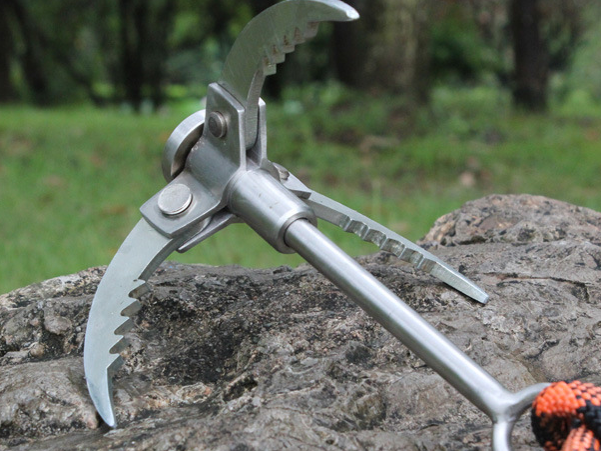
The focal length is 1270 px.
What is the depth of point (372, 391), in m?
0.47
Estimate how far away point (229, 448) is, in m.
0.43
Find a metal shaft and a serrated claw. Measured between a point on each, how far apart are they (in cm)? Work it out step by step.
Metal shaft: pixel (398, 318), depth ≈ 43.7 cm
Serrated claw: pixel (119, 309), depth ≈ 47.1 cm
Offset in the image plane ≈ 10.3 cm
Depth offset = 47.1 - 43.7 = 3.4 cm
Straight-line distance = sqrt(offset in the image plane^2 + depth offset^2) = sqrt(10.3^2 + 3.4^2) = 10.8 cm
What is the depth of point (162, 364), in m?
0.50
